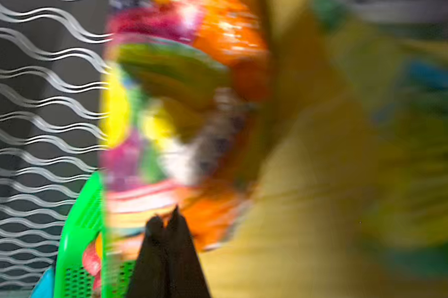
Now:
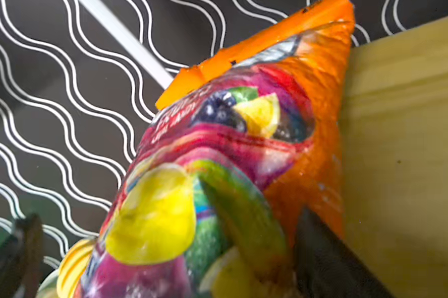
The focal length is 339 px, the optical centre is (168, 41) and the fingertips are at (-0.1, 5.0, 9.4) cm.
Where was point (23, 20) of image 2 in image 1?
[11, 2]
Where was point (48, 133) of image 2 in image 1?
[84, 71]
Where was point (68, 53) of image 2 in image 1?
[57, 6]
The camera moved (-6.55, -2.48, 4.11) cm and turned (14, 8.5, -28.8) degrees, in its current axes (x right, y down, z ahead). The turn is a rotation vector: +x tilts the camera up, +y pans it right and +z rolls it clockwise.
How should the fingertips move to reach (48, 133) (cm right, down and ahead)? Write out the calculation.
Match in image 1: (84, 71)
Lens distortion: small
Without the rotation = (84, 71) rotated by (-14, -8.5, 28.8) degrees = (0, 96)
Shift in x = 0 − 48 = -48 px
Pixels from centre = 0 − 168 = -168 px
Depth = (focal length × move right − pixels from centre × move ahead) / shift = (339 × (-6.55) − (-168) × 4.11) / (-48) = (-2220.45 − (-690.48)) / (-48) = -1529.97 / (-48) = 31.9 cm
Right of the camera ≈ -11.2 cm
Down from the camera ≈ 8.2 cm
Offset = (right, down, depth) − fingertips = (-11.2, 8.2, 31.9) − (-0.1, 5.0, 9.4) = (-11.1, 3.2, 22.5) cm
Between the fingers? no
